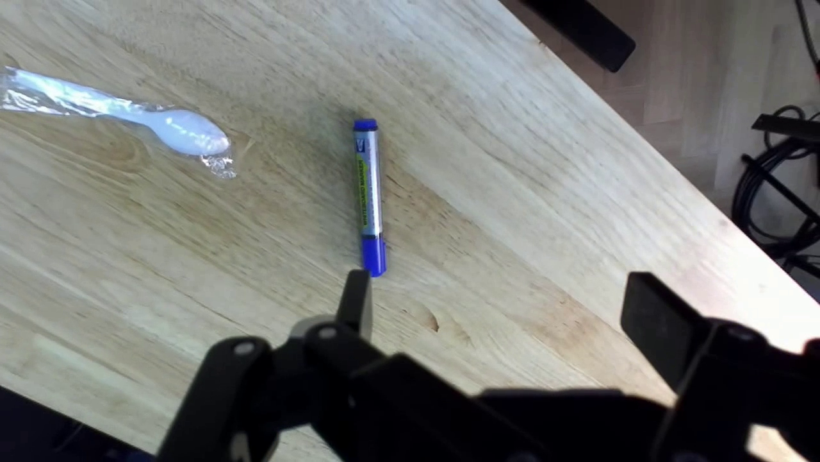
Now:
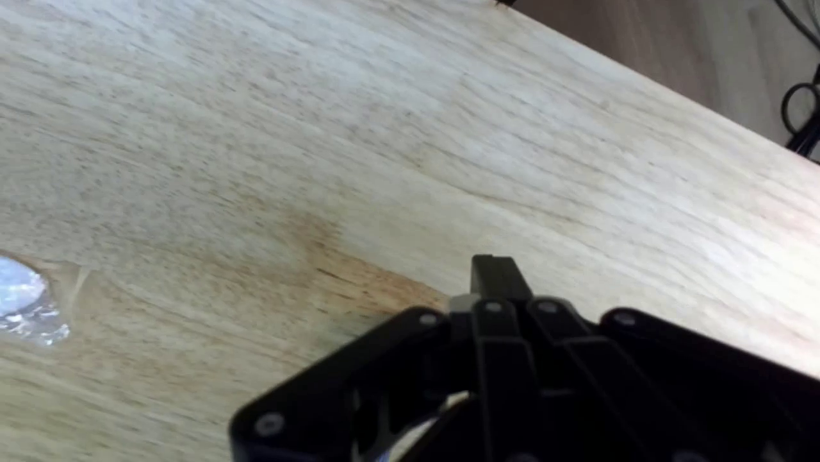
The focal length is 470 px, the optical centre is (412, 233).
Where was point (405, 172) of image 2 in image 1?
[454, 132]
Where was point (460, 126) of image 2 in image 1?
[495, 112]
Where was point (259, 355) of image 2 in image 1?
[338, 216]
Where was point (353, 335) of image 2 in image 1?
[396, 219]
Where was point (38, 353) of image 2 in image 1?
[213, 181]
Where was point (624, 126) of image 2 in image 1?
[592, 138]
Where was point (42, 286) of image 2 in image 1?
[227, 144]
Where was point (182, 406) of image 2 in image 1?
[287, 233]
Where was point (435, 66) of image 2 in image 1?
[491, 72]
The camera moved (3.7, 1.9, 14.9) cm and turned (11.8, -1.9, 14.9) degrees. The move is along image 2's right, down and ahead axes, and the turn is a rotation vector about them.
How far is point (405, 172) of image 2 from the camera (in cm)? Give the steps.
Match in image 1: (454, 132)
Lens distortion: small
With the camera's turn undone = (454, 132) rotated by (-11.8, 1.9, -14.9) degrees = (454, 220)
Disparity in x = 454 − 405 = 49 px
Pixels from centre = 454 − 412 = 42 px
Depth = (focal length × move right − pixels from centre × move ahead) ÷ disparity = (470 × 3.7 − 42 × 14.9) ÷ 49 = (1739 − 625.8) ÷ 49 = 1113.2 ÷ 49 = 22.7 cm
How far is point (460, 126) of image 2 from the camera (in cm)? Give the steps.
Match in image 1: (495, 112)
Lens distortion: small
With the camera's turn undone = (495, 112) rotated by (-11.8, 1.9, -14.9) degrees = (487, 191)
Disparity in y = 191 − 126 = 65 px
Pixels from centre = 191 − 233 = -42 px
Depth = (focal length × move down − pixels from centre × move ahead) ÷ disparity = (470 × 1.9 − (-42) × 14.9) ÷ 65 = (893 − (-625.8)) ÷ 65 = 1518.8 ÷ 65 = 23.4 cm
